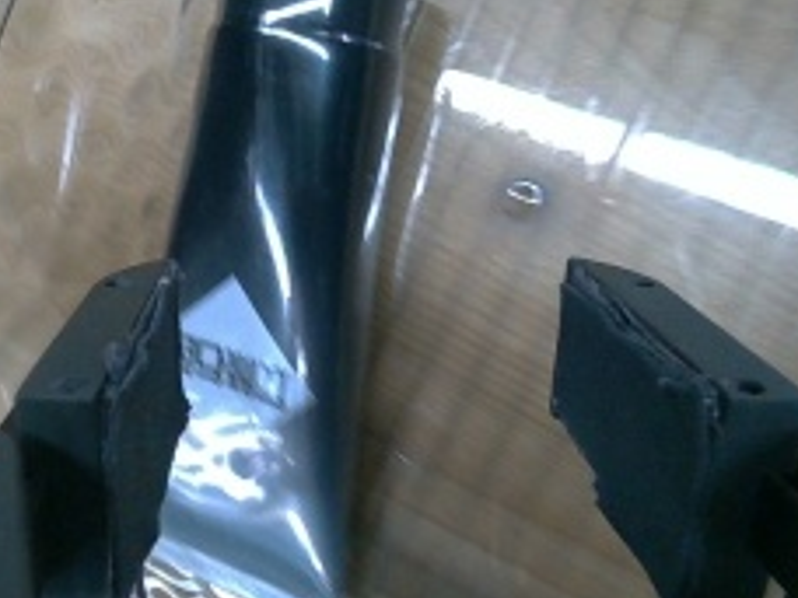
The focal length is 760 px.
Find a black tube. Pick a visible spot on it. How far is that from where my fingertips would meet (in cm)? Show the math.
Where the fingertips would meet: at (363, 316), depth ≈ 11.2 cm
Black tube: at (302, 85), depth ≈ 14.5 cm
Ahead = object depth − fingertip depth = 14.5 − 11.2 = 3.3 cm
Right of the fingertips ≈ -0.9 cm
Down from the fingertips ≈ -4.2 cm
Distance = √(ahead² + right² + down²) = √(3.3² + (-0.9)² + (-4.2)²) = 5.4 cm
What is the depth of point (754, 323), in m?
0.146
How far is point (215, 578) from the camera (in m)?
0.169
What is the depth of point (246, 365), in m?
0.150
